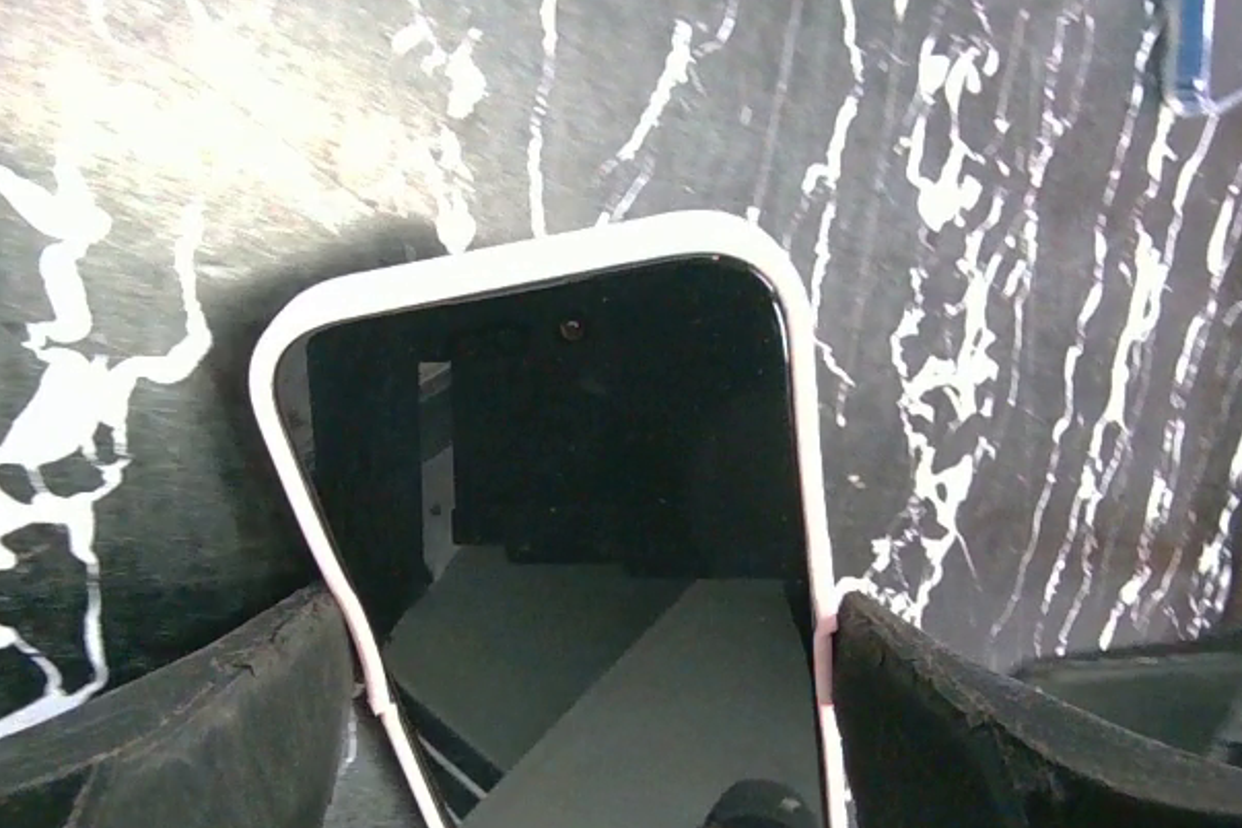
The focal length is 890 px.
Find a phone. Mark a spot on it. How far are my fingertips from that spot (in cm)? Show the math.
Where the fingertips would meet: pixel (591, 607), depth ≈ 14.9 cm
Phone: pixel (553, 466), depth ≈ 13.3 cm
Ahead = object depth − fingertip depth = 13.3 − 14.9 = -1.6 cm
Right of the fingertips ≈ -0.5 cm
Down from the fingertips ≈ -2.3 cm
Straight-line distance = √(ahead² + right² + down²) = √((-1.6)² + (-0.5)² + (-2.3)²) = 2.8 cm
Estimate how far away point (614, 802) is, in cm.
16.0
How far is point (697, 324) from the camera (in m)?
0.117
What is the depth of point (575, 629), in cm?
14.5
